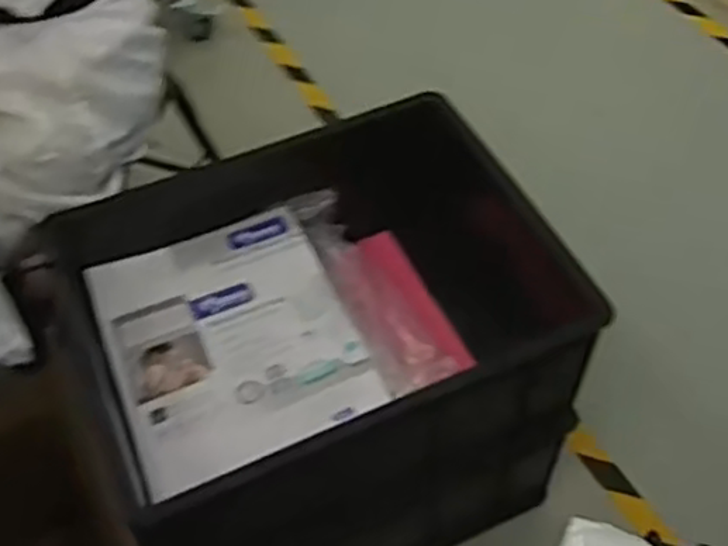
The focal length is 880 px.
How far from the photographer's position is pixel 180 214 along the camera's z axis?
3.666 feet

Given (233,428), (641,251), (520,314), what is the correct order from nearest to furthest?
1. (233,428)
2. (520,314)
3. (641,251)

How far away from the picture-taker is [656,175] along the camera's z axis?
83.28 inches

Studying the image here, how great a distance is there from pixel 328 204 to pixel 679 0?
127.2 centimetres

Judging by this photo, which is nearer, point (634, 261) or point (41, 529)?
point (41, 529)

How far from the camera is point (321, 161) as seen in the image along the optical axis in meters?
1.151

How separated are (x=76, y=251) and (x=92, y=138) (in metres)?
0.138

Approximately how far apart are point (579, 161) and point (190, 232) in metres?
1.413

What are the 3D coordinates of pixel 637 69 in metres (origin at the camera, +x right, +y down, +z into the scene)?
(0.652, -0.485, 2.083)

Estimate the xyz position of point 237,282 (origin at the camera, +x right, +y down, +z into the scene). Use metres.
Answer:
(-0.154, 0.011, 1.064)

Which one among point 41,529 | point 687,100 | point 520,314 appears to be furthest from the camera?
point 687,100

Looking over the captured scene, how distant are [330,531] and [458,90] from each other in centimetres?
179.6

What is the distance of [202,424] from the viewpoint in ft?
3.142

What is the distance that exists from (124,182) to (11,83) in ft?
0.600

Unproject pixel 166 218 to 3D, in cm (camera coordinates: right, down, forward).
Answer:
(-24.9, -6.8, 111.0)

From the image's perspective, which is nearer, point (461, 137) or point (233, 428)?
point (233, 428)

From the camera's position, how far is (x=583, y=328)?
92.6cm

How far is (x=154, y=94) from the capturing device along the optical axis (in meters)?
1.089

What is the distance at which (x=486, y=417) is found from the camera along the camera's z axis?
999 millimetres

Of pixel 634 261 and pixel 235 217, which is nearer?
pixel 235 217

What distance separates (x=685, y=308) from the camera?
87.76 inches

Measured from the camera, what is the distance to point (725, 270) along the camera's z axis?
81.18 inches

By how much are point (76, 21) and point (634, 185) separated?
5.136ft
